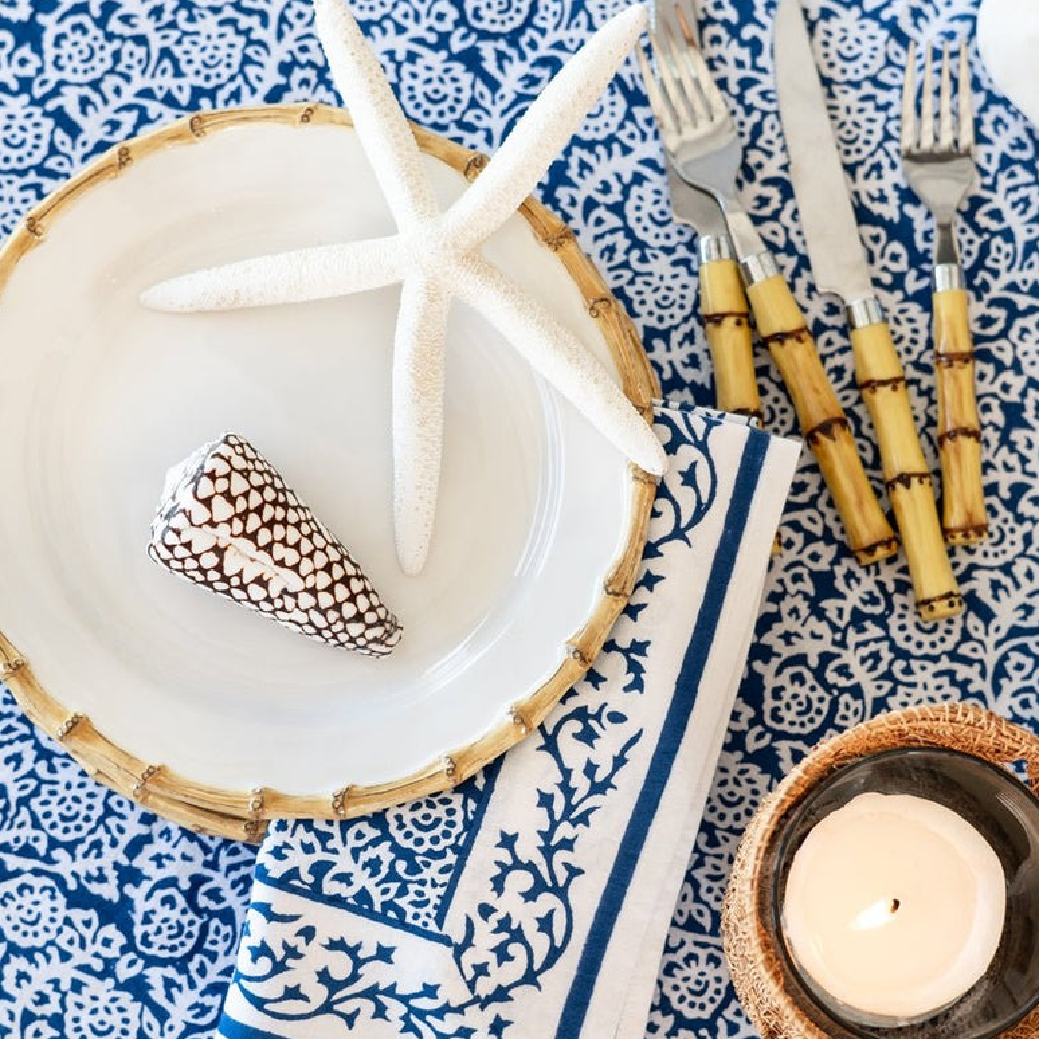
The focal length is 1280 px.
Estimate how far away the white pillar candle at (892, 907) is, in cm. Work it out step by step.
Edge pixels: (895, 794), (897, 1022)
Physical size: about 9.4 cm
Size in the image = sqrt((897 - 895)^2 + (1022 - 794)^2) = 228 px
Depth = focal length * physical size / size in the image = 1280 * 9.4 / 228 = 52.8 cm
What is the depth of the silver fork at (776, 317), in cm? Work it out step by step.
Edge pixels: (658, 33), (866, 564)
Physical size: about 28.7 cm
Size in the image = sqrt((866 - 658)^2 + (564 - 33)^2) = 570 px
Depth = focal length * physical size / size in the image = 1280 * 28.7 / 570 = 64.4 cm
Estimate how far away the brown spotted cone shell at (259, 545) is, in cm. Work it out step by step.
Edge pixels: (187, 457), (384, 656)
Physical size: about 12.2 cm
Size in the image = sqrt((384 - 187)^2 + (656 - 457)^2) = 280 px
Depth = focal length * physical size / size in the image = 1280 * 12.2 / 280 = 55.8 cm
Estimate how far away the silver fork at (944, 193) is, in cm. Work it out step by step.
Edge pixels: (934, 50), (950, 542)
Physical size: about 25.2 cm
Size in the image = sqrt((950 - 934)^2 + (542 - 50)^2) = 492 px
Depth = focal length * physical size / size in the image = 1280 * 25.2 / 492 = 65.6 cm
